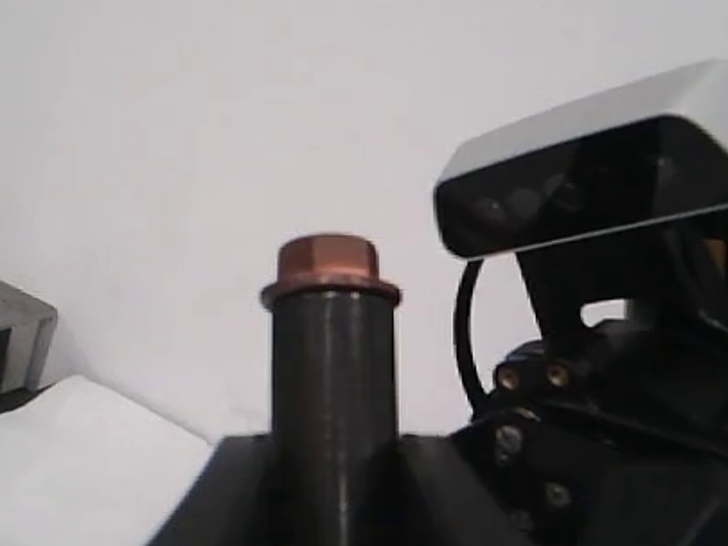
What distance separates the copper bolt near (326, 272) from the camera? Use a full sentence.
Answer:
The copper bolt near (326, 272) has a depth from the camera of 121mm.
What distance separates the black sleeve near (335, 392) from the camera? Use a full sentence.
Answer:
The black sleeve near (335, 392) has a depth from the camera of 116mm.
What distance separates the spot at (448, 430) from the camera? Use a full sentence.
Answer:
The spot at (448, 430) has a depth from the camera of 730mm.
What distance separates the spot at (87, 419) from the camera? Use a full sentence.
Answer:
The spot at (87, 419) has a depth from the camera of 758mm.
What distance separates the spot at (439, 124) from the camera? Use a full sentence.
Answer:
The spot at (439, 124) has a depth from the camera of 682mm.
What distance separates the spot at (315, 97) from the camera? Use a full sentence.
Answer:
The spot at (315, 97) has a depth from the camera of 707mm.
